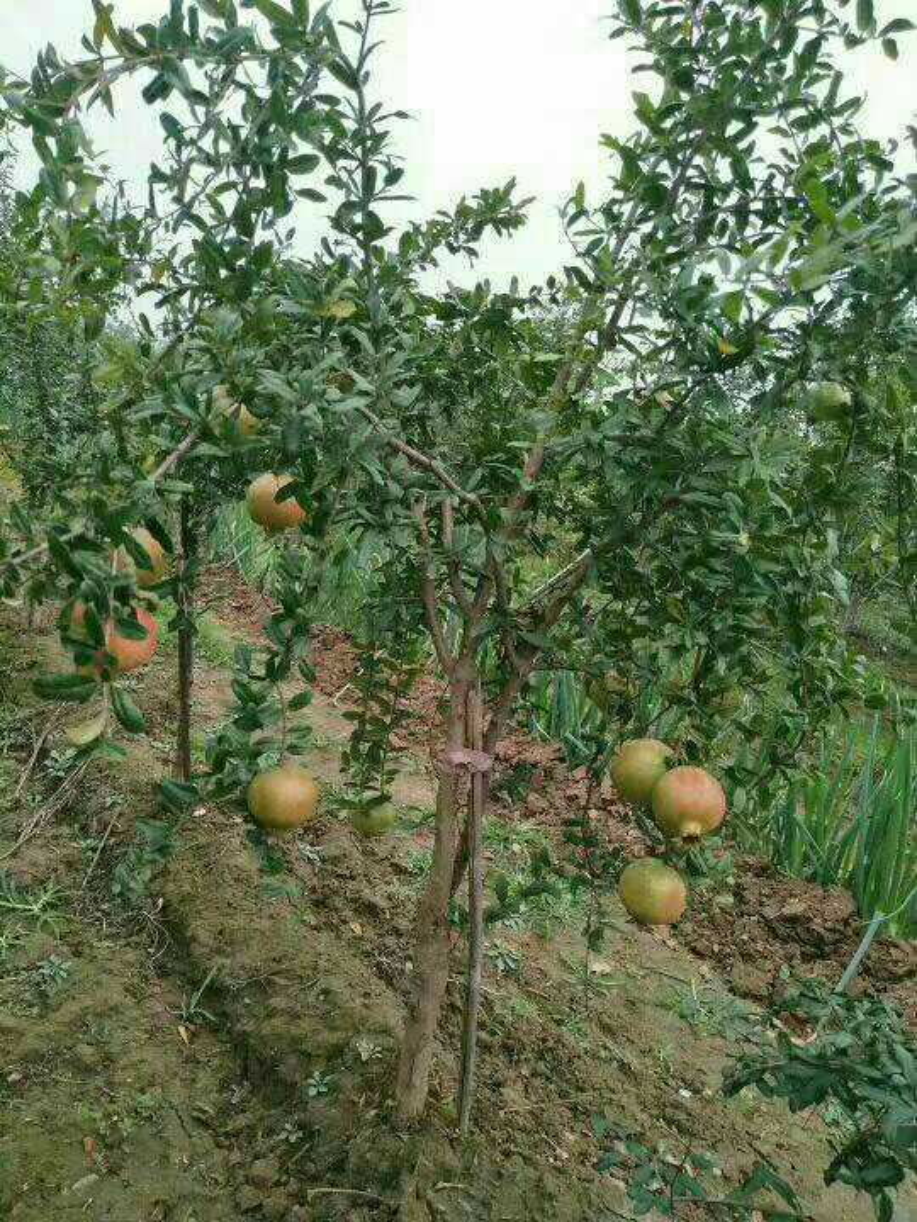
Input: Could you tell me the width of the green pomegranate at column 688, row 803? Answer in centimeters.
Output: 8.5cm
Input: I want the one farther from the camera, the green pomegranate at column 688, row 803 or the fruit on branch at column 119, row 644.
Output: the green pomegranate
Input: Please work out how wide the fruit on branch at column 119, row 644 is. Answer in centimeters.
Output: 8.4cm
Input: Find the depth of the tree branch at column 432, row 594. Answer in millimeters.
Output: 1905mm
